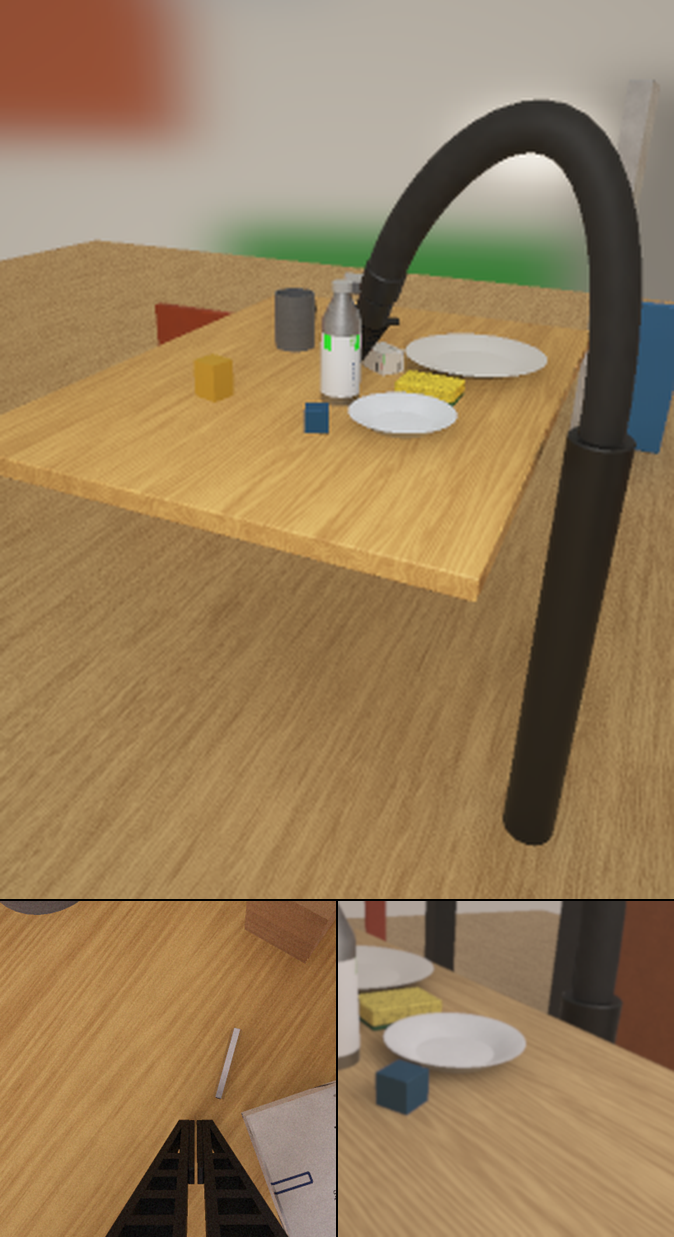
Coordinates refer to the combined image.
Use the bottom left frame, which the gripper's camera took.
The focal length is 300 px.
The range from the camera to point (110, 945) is 14.8 cm.
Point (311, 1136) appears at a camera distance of 8.4 cm.
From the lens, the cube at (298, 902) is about 9.9 cm away.
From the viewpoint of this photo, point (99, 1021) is 14.4 cm away.
